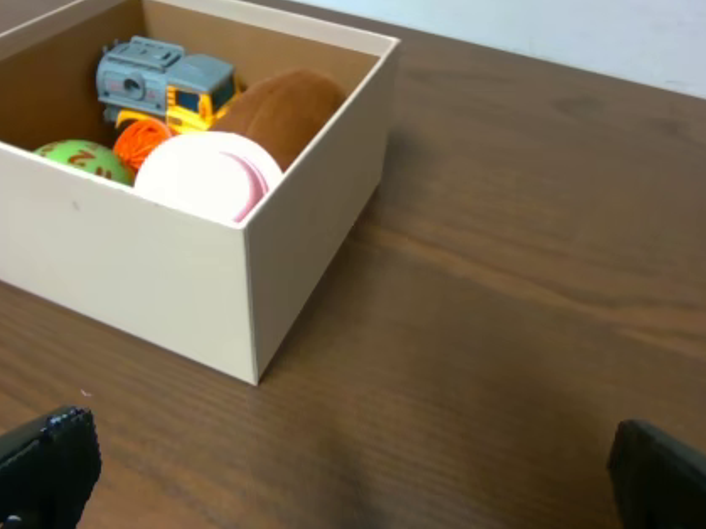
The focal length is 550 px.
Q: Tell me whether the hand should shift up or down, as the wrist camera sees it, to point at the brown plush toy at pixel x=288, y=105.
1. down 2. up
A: 2
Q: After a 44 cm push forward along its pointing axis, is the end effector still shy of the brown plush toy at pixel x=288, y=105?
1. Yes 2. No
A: 2
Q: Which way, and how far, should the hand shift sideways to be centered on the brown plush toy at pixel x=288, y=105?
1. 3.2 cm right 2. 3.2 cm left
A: 2
